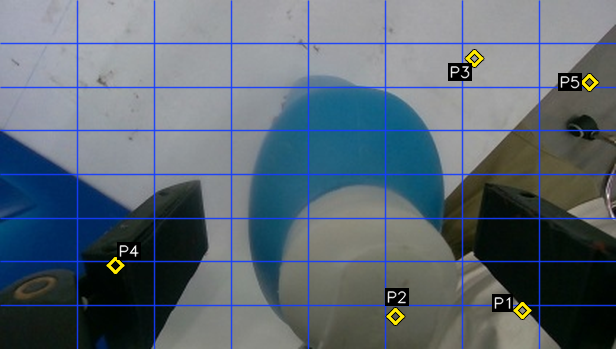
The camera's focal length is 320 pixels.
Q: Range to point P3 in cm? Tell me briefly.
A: 21.3 cm.
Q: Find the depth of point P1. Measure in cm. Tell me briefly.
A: The depth is 31.3 cm.
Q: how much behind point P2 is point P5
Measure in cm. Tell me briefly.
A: Point P5 is farther by 91.8 cm.
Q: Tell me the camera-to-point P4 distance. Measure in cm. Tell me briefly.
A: 6.0 cm, roughly.
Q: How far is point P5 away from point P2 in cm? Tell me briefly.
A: Straight line: 128.9 cm.
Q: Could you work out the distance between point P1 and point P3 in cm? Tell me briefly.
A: Approximately 25.8 cm.
